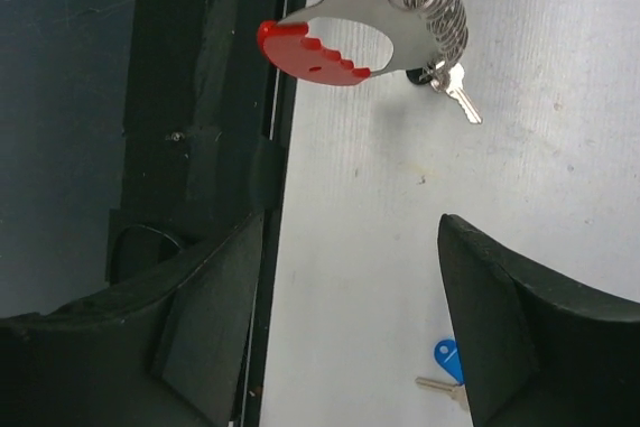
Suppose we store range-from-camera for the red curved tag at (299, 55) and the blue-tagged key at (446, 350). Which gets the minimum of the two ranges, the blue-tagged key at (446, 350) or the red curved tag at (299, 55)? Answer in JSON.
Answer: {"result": "the red curved tag"}
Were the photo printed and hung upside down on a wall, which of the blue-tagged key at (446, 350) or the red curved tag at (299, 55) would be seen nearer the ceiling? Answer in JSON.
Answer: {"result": "the blue-tagged key"}
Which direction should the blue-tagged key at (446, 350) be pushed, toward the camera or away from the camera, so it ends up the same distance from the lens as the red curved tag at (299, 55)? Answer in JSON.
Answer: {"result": "toward the camera"}
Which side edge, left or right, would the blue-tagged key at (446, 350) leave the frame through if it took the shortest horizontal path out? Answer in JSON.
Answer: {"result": "right"}
